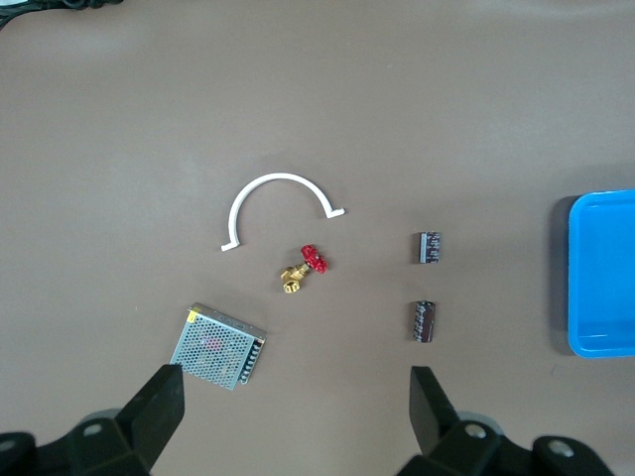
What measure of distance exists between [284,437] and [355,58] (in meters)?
0.638

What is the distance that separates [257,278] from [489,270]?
14.93 inches

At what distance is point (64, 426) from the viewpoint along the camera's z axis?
66.4 centimetres

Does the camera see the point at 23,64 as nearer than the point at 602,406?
Yes

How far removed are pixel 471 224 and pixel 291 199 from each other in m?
0.292

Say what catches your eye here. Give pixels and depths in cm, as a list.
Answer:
- blue tray (604, 273): 62.2 cm

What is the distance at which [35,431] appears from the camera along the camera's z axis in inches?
26.22

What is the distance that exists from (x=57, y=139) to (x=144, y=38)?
0.696 feet

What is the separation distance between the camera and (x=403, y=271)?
0.627 metres

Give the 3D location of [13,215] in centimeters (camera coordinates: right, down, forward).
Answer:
(-50.1, -4.3, 62.2)

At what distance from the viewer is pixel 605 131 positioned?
0.597m

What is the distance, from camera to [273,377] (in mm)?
651

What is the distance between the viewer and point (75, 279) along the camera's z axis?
633 millimetres

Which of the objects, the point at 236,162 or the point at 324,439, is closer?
the point at 236,162

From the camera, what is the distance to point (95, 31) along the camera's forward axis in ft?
1.927

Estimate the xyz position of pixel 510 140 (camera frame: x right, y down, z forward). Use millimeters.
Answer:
(298, -160, 600)

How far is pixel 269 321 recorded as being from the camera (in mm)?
639

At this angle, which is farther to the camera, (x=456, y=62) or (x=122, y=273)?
(x=122, y=273)
